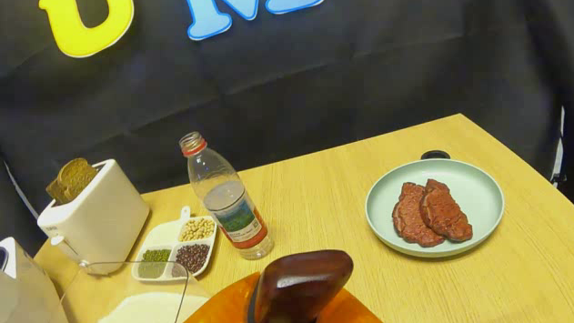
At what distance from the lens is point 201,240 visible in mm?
481

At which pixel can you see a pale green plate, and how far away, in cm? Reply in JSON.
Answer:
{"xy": [468, 181], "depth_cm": 39.5}

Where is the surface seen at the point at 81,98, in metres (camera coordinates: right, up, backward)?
(-0.586, 0.197, -0.665)

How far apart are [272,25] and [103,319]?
74.7cm

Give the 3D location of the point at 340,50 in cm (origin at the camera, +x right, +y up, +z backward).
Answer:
(12.5, 28.8, -62.1)

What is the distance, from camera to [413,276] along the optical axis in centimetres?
31.0

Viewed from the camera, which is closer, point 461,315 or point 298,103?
point 461,315

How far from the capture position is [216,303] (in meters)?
0.11

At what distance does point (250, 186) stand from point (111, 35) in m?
0.57

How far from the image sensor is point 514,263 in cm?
25.6

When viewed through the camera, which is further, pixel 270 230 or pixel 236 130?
pixel 236 130

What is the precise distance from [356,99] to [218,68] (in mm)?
339

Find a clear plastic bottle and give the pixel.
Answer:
[229, 199]

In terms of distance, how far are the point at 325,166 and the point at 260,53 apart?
325 mm

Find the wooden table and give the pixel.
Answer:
(513,299)

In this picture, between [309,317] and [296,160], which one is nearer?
[309,317]

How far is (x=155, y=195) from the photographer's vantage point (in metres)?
0.70

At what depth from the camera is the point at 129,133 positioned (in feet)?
2.36

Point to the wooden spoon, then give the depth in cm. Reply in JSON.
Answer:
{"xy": [299, 290], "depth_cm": 8.1}

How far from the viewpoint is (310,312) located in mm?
86

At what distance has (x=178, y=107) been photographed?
2.268 ft
